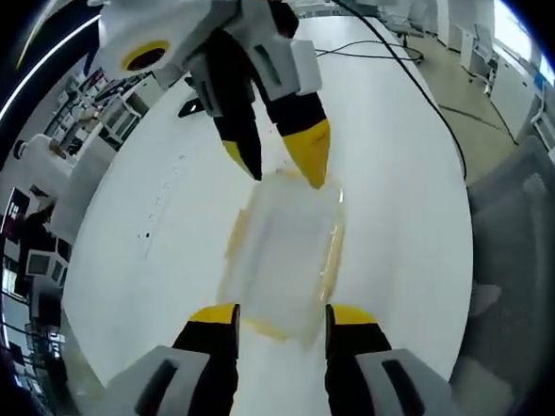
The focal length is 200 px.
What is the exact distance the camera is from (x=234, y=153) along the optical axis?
0.160m

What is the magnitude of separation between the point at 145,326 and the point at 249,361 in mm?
221

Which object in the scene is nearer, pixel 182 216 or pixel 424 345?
pixel 424 345

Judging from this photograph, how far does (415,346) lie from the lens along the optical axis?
15.4 centimetres

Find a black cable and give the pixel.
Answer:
(414,79)

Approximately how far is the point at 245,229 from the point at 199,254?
90 mm

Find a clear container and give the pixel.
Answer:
(282, 253)

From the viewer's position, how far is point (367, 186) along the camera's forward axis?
27.3 cm

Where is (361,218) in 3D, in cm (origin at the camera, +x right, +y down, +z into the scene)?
(11.4, 1.4, 25.5)

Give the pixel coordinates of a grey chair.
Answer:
(522, 225)

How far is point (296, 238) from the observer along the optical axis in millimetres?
269

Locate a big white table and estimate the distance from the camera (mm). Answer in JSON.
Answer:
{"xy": [399, 168], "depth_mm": 270}

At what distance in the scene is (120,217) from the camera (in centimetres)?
43.3

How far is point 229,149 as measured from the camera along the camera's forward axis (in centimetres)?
16.0

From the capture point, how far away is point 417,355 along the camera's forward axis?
0.481ft

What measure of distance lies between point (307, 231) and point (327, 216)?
0.034 metres

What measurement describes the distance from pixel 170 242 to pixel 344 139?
1.214 ft

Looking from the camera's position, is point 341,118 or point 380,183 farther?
point 341,118

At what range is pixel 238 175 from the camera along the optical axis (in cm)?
35.4

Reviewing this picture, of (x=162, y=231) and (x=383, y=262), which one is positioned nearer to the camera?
(x=383, y=262)

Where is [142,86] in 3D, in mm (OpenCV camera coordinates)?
(-2091, -1896, 2112)
